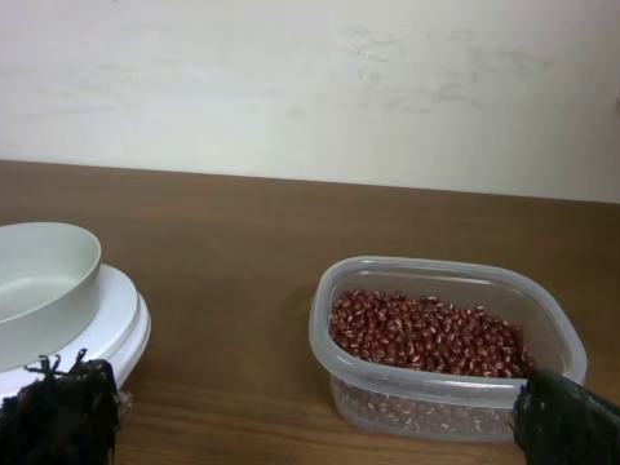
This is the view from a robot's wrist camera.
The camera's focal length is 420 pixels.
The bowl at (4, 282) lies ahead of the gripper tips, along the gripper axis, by twenty centimetres.
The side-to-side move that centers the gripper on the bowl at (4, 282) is twenty-four centimetres to the left.
